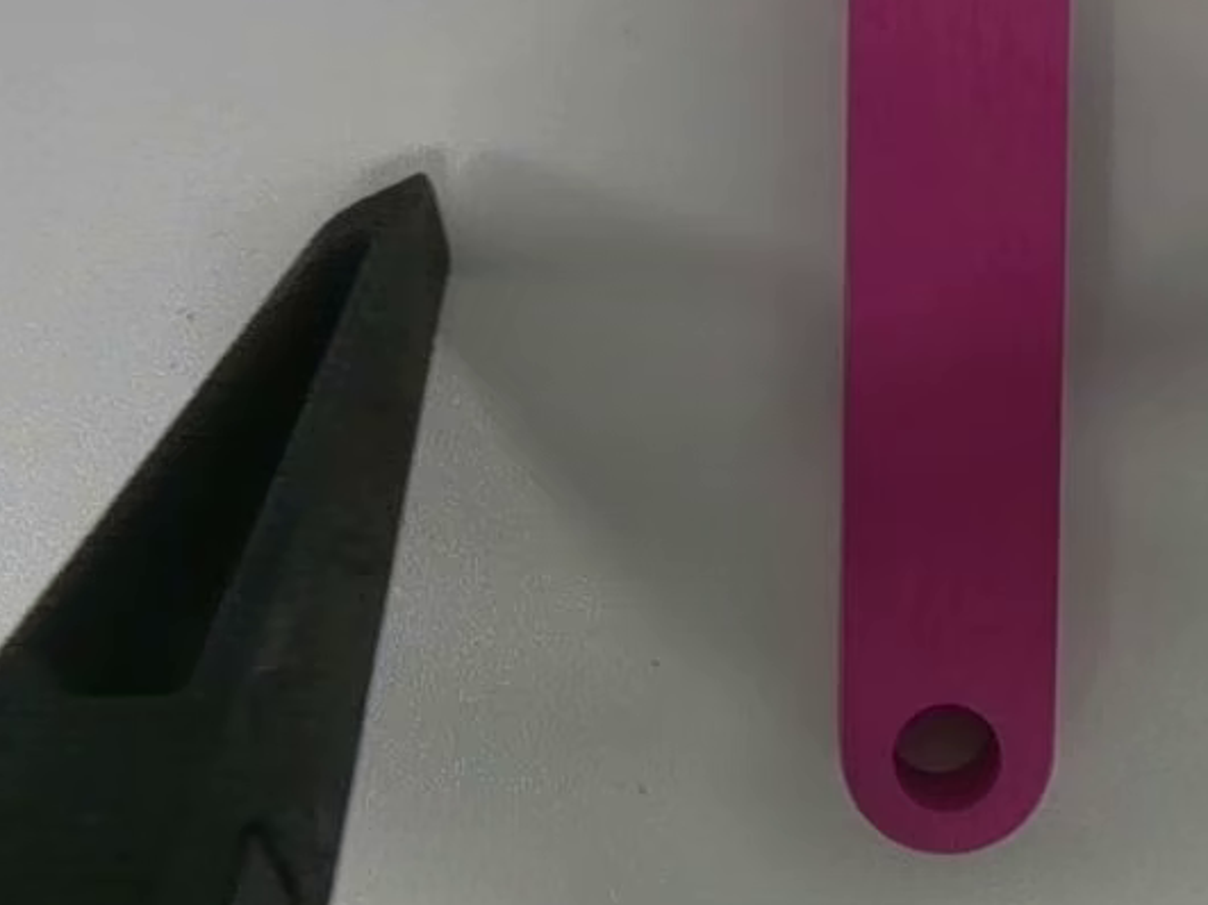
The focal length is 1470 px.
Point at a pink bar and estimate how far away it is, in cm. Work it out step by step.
Position in the image: (940, 146)
Edges: (846, 166), (1064, 168)
Apparent size = √((1064 - 846)² + (168 - 166)²) = 218 px
Real size ≈ 1.8 cm
Depth = focal length · real size / apparent size = 1470 · 1.8 / 218 = 12.1 cm
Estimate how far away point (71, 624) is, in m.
0.078
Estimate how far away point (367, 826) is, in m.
0.134
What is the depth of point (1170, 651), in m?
0.132
